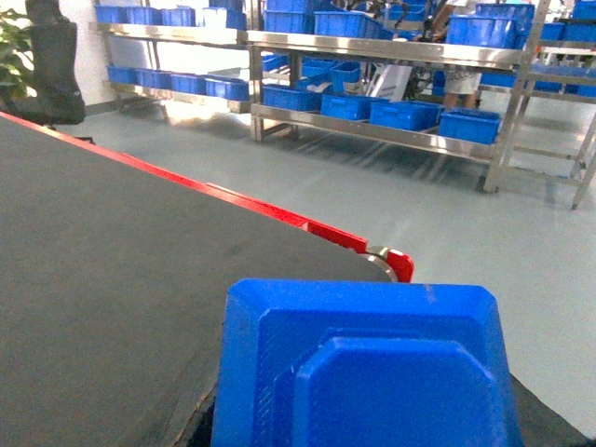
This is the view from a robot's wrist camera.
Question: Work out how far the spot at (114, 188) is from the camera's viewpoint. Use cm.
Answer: 67 centimetres

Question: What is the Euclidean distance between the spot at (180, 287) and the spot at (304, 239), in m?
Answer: 0.18 metres

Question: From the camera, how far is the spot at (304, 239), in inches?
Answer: 21 inches

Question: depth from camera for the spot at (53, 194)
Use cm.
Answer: 64 centimetres

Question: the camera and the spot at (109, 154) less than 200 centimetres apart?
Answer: yes

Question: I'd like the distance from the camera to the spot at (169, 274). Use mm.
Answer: 458 millimetres

